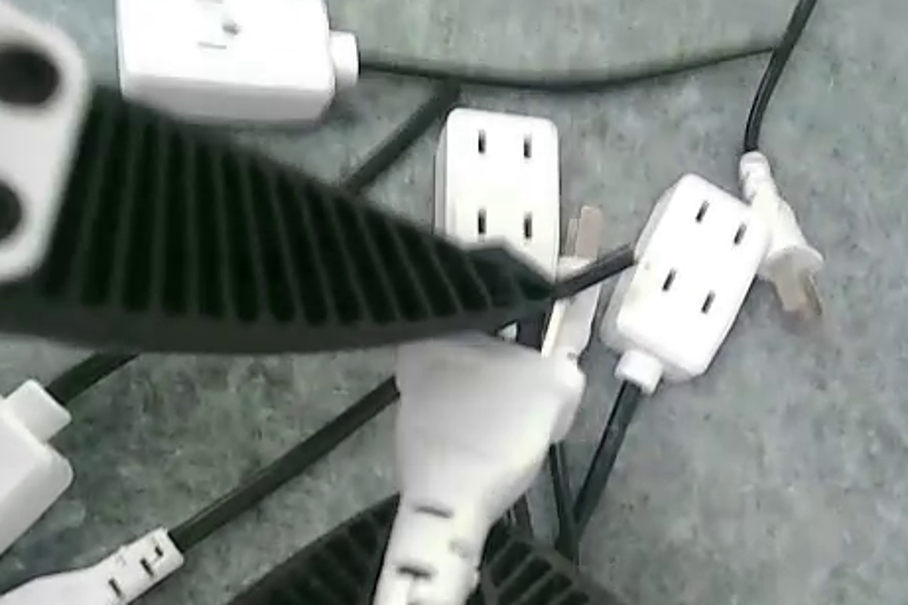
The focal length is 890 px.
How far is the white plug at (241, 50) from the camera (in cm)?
21.1
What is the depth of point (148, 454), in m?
0.20
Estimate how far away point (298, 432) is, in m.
0.22
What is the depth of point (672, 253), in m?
0.24
